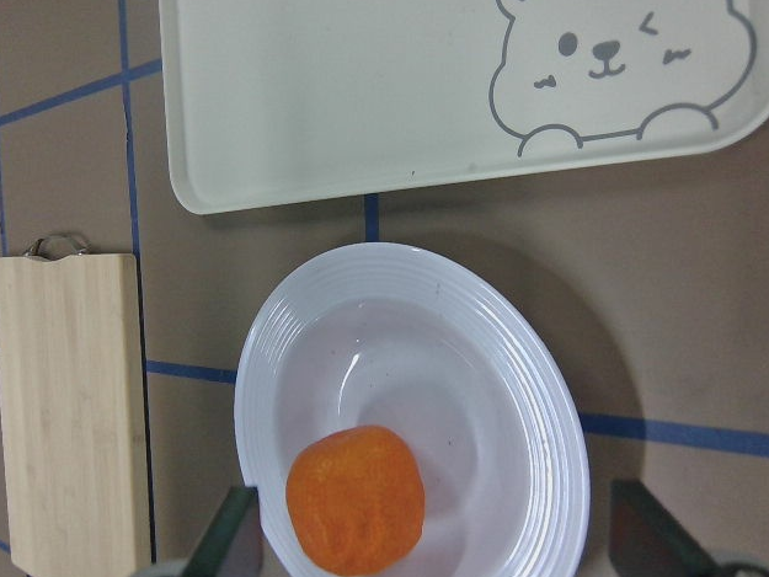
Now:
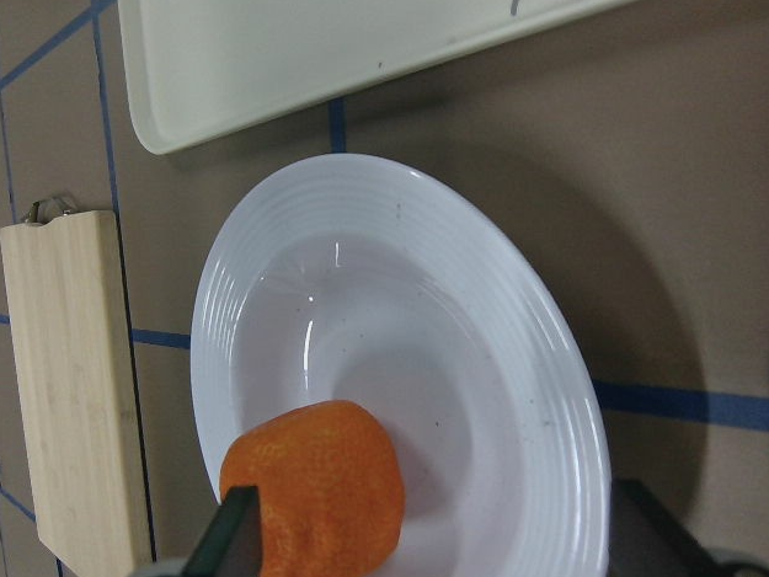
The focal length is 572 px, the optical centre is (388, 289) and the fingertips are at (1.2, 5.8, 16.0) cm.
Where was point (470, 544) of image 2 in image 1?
[476, 535]
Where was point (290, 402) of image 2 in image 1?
[321, 427]
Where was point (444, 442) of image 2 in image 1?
[454, 457]
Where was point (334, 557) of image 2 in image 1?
[383, 544]
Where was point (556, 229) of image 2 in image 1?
[545, 303]
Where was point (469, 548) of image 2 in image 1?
[475, 538]
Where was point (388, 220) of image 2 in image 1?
[428, 294]
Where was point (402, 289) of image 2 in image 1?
[426, 340]
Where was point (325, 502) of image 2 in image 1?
[379, 503]
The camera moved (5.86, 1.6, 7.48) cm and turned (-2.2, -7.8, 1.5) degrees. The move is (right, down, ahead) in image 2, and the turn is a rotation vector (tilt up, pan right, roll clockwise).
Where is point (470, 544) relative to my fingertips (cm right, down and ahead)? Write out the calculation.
Match in image 1: (476, 535)
Lens distortion: small
Corrected for the turn = (476, 535) rotated by (2.2, 7.8, -1.5) degrees = (562, 513)
Shift in x = 562 - 470 = 92 px
Pixels from centre = 562 - 388 = 174 px
Depth = (focal length * move right - pixels from centre * move ahead) / shift = (572 * 5.86 - 174 * 7.48) / 92 = (3351.92 - 1301.52) / 92 = 2050.4 / 92 = 22.3 cm
Right of the camera = (x - centre x) * depth / focal length = (470 - 388) * 22.3 / 572 = 3.2 cm
Down from the camera = (y - centre y) * depth / focal length = (544 - 289) * 22.3 / 572 = 9.9 cm
From the fingertips = (right, down, depth) - fingertips = (3.2, 9.9, 22.3) - (1.2, 5.8, 16.0) = (2.0, 4.1, 6.3) cm
Is that point where the fingertips would close? no
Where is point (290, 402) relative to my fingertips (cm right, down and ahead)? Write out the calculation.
Match in image 1: (321, 427)
Lens distortion: small
Corrected for the turn = (321, 427) rotated by (2.2, 7.8, -1.5) degrees = (403, 404)
Shift in x = 403 - 290 = 113 px
Pixels from centre = 403 - 388 = 15 px
Depth = (focal length * move right - pixels from centre * move ahead) / shift = (572 * 5.86 - 15 * 7.48) / 113 = (3351.92 - 112.2) / 113 = 3239.72 / 113 = 28.7 cm
Right of the camera = (x - centre x) * depth / focal length = (290 - 388) * 28.7 / 572 = -4.9 cm
Down from the camera = (y - centre y) * depth / focal length = (402 - 289) * 28.7 / 572 = 5.7 cm
From the fingertips = (right, down, depth) - fingertips = (-4.9, 5.7, 28.7) - (1.2, 5.8, 16.0) = (-6.1, -0.1, 12.7) cm
Is that point where the fingertips would close? no
